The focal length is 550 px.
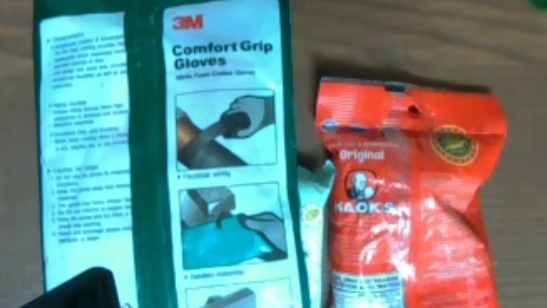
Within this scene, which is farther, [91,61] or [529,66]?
[529,66]

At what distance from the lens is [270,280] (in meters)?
0.274

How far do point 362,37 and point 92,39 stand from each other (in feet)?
0.494

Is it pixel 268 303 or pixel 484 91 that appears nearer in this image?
pixel 268 303

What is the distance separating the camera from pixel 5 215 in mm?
309

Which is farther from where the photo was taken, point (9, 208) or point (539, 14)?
point (539, 14)

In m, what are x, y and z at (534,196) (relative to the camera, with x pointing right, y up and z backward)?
(0.166, -0.028, -0.331)

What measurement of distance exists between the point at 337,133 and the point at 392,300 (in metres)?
0.095

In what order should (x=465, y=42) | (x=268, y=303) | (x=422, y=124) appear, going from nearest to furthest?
(x=268, y=303) → (x=422, y=124) → (x=465, y=42)

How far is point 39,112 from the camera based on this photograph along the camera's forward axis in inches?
11.92

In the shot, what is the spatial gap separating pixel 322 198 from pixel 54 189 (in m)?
0.137

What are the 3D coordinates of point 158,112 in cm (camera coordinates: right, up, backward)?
(-5.7, 2.1, -28.2)

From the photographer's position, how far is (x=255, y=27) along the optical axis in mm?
280

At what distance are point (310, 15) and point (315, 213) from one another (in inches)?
4.67

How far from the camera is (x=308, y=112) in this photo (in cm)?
31.8

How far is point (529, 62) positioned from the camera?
331 mm

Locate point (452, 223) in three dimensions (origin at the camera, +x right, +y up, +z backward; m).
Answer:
(0.099, -0.038, -0.294)

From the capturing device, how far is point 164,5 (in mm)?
287

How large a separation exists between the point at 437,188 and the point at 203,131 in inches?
5.04

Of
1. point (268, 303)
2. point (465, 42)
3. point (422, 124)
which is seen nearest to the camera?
point (268, 303)

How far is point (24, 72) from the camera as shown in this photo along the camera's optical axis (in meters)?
0.310

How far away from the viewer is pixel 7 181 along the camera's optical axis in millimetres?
309

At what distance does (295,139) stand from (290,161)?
0.039 ft
